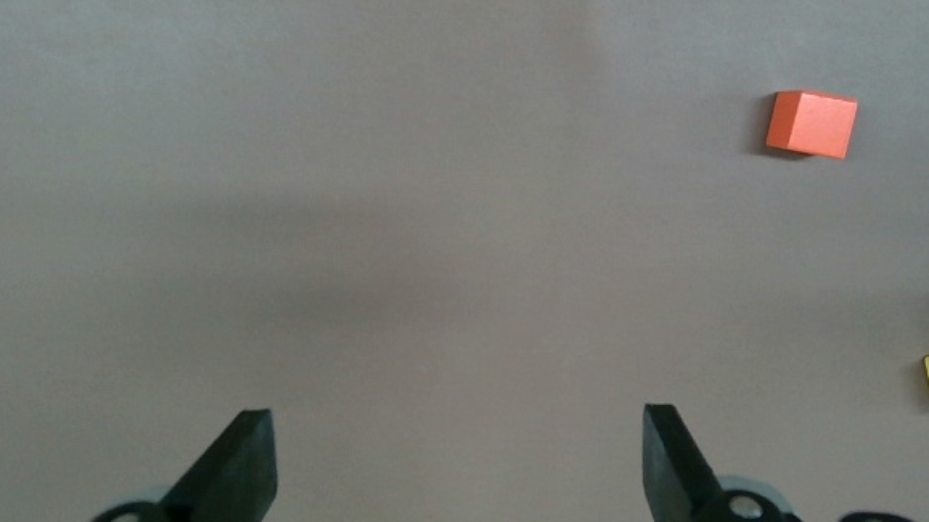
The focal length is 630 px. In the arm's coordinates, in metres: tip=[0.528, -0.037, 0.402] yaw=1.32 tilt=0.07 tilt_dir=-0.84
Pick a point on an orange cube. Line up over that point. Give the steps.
Orange cube: pixel (812, 122)
Spot straight below the gripper: (507, 185)
Error right in the picture: about 0.250 m
Error up in the picture: about 0.055 m
Picture right, in the arm's axes = (cos(yaw), sin(yaw)) = (cos(1.32), sin(1.32)) = (0.248, 0.969)
Picture up, in the arm's axes = (-sin(yaw), cos(yaw)) = (-0.969, 0.248)
Move = error right * picture right + error up * picture up = 0.250 * (0.248, 0.969) + 0.055 * (-0.969, 0.248) = (0.009, 0.256) m
New position = tip + move = (0.528, -0.037) + (0.009, 0.256) = (0.537, 0.219) m
Distance to move = sqrt(0.009^2 + 0.256^2) = 0.256 m
Lined up before the move (within 0.02 m)? 0.256 >= 0.02, so no
